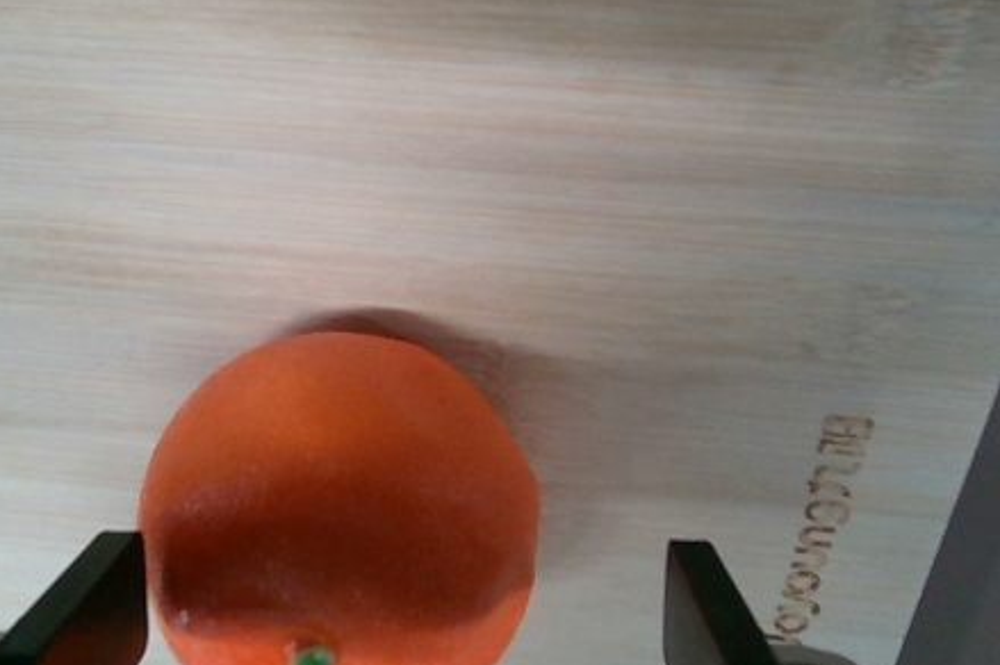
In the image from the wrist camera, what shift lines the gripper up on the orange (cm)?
Left 0.9 cm / up 2.4 cm.

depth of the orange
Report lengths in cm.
14.2 cm.

